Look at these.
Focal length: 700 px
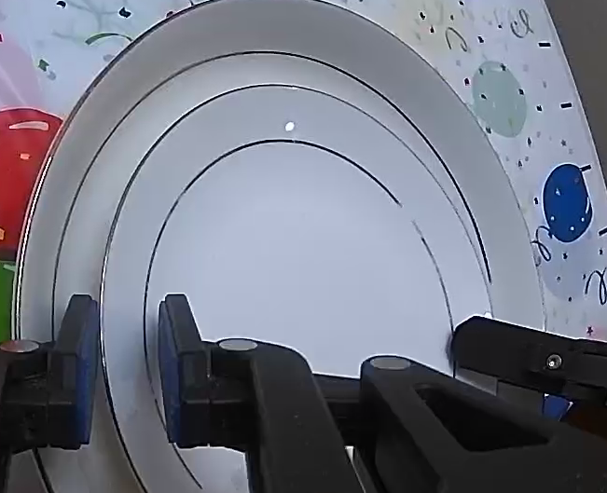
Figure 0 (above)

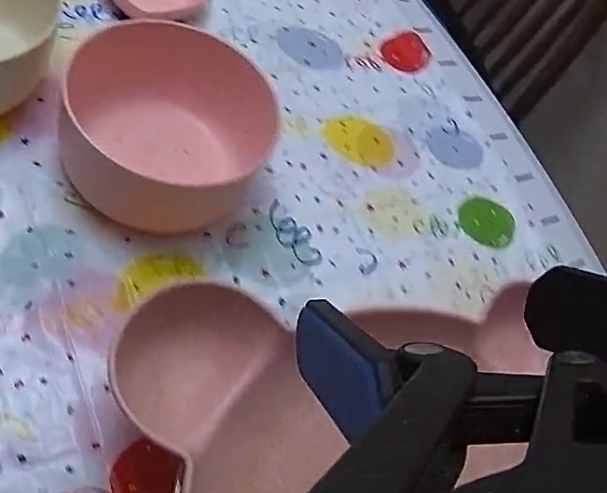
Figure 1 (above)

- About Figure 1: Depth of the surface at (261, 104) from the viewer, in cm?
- 35.9 cm.
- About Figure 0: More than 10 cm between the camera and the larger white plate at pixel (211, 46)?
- Yes.
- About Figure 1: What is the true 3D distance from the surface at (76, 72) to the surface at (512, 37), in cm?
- 97.5 cm.
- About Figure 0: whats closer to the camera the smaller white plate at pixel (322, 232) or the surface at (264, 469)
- The surface at (264, 469).
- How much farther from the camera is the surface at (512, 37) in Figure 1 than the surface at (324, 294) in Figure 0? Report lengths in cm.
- 92.5 cm.
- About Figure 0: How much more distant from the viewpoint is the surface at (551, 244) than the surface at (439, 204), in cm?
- 10.2 cm.
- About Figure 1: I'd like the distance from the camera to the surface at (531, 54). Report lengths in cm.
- 108.4 cm.
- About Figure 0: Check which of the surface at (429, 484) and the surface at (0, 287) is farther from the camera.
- The surface at (0, 287).
